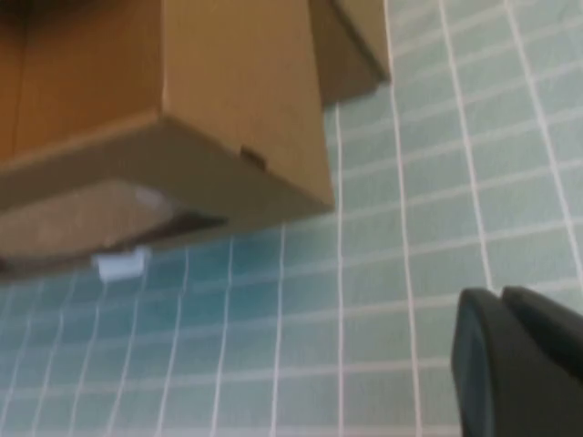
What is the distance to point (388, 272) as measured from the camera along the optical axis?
355mm

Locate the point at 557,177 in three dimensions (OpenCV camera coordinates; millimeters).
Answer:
(160, -28, 325)

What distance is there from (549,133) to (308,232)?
171mm

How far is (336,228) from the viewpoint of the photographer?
0.393m

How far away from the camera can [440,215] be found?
35.4cm

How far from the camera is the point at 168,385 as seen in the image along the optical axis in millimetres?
407

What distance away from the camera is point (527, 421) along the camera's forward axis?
6.9 cm

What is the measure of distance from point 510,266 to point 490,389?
256 mm

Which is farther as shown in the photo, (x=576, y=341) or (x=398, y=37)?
(x=398, y=37)

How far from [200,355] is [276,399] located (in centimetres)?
7.6

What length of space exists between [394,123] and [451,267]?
0.422ft

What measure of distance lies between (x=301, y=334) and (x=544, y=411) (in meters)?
0.302

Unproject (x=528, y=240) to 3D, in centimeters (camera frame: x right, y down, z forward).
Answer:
(13.9, 0.9, 31.5)

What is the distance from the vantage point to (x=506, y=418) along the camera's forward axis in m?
0.070

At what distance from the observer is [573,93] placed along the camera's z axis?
347 millimetres

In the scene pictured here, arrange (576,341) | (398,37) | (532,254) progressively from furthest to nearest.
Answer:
(398,37), (532,254), (576,341)

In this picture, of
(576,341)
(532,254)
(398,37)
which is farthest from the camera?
(398,37)

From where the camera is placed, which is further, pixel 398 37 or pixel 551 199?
pixel 398 37

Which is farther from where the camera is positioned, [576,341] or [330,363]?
[330,363]

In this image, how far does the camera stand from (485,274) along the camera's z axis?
319 mm

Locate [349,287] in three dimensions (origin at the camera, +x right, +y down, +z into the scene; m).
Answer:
(0.043, 0.042, 0.366)

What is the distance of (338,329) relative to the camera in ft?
1.167

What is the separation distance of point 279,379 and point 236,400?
0.035 meters
